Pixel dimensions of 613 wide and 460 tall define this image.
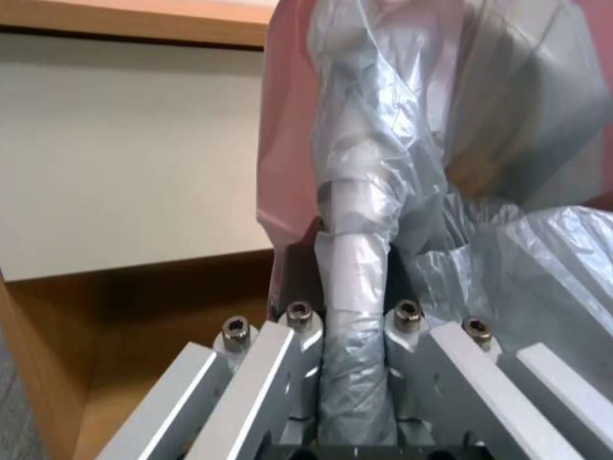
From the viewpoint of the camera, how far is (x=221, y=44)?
234mm

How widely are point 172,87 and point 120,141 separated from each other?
5.0 cm

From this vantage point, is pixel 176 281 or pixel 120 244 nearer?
pixel 120 244

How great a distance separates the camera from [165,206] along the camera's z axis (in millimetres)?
270

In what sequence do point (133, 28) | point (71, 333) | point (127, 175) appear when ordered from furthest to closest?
point (71, 333) > point (127, 175) > point (133, 28)

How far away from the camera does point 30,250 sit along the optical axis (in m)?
0.247

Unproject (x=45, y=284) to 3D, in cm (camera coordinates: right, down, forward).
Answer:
(-27.5, 4.3, 33.0)

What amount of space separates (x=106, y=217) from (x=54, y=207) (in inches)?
1.38

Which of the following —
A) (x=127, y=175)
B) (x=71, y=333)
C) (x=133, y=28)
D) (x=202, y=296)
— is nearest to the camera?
(x=133, y=28)

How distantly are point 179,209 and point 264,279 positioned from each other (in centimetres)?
38.3

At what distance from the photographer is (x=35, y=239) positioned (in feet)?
0.802

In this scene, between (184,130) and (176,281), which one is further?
(176,281)

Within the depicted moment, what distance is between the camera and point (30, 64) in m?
0.203

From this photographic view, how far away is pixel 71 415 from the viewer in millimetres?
374

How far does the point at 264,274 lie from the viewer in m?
0.658

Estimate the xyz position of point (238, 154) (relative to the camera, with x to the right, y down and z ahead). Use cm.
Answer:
(-5.9, -4.8, 27.3)

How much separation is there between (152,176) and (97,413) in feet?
1.005

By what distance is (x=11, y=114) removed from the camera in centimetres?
20.9

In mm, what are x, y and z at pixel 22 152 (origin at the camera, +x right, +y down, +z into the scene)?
(-199, -41, 220)

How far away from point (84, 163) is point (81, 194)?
20 mm

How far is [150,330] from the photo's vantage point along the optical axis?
0.521 metres

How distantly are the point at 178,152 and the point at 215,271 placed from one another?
415mm

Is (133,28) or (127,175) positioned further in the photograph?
(127,175)
